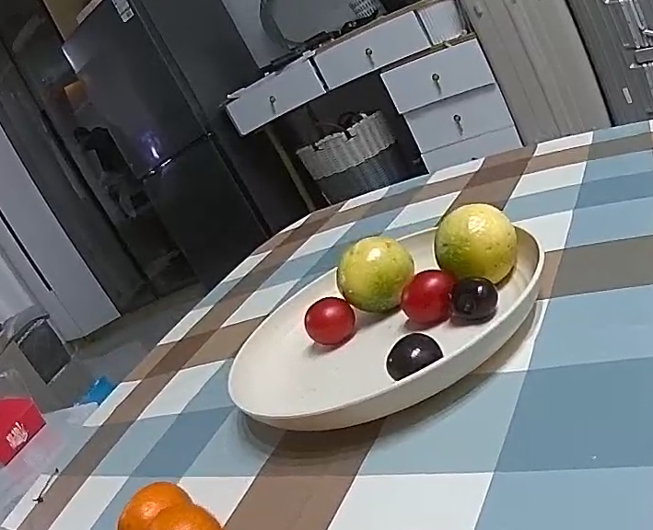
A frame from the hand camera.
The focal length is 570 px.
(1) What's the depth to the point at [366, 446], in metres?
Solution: 0.252
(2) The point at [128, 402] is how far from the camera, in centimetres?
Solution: 49.1
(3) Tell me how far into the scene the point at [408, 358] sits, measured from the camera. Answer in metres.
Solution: 0.261
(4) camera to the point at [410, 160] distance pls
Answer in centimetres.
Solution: 210.6
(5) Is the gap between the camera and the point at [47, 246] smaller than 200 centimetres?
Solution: no
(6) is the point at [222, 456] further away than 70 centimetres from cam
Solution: no
